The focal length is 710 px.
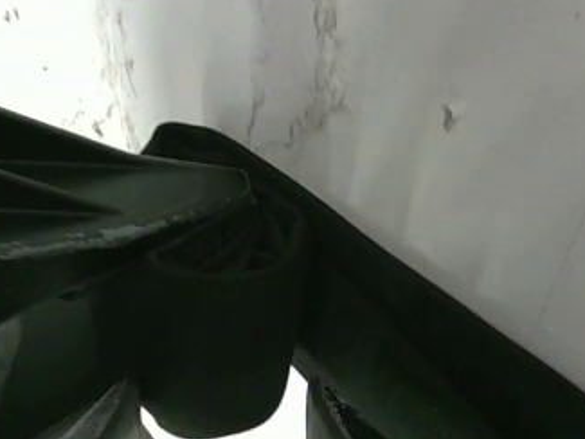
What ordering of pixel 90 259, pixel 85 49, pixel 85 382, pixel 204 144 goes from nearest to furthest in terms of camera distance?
pixel 90 259 < pixel 85 382 < pixel 204 144 < pixel 85 49

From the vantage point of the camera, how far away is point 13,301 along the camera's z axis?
121 millimetres

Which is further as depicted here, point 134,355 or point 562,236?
point 134,355

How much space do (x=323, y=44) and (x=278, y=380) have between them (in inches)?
2.90

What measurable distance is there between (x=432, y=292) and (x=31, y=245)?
0.075 m

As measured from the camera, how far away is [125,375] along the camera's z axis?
15.4cm

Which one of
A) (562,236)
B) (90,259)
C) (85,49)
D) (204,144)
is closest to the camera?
(562,236)

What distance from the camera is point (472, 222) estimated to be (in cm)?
12.4

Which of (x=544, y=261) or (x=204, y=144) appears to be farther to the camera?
(x=204, y=144)

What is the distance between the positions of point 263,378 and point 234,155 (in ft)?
0.180

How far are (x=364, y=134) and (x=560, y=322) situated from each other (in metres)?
0.050

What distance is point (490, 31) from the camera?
11.0cm

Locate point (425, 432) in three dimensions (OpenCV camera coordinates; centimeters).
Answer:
(2.7, 4.3, 14.2)

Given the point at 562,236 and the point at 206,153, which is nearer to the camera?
the point at 562,236

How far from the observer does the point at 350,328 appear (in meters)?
0.155

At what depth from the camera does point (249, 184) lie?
0.165 meters

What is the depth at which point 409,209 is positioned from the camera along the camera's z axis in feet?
0.445

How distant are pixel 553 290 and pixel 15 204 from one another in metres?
0.103

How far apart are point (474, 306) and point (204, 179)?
67mm

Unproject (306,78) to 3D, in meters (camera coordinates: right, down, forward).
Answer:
(0.003, -0.028, 0.148)

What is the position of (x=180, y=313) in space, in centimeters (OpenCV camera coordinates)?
(-2.3, 1.9, 14.1)

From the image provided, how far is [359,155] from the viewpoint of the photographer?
0.142 metres

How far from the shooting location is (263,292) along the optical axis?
143 mm
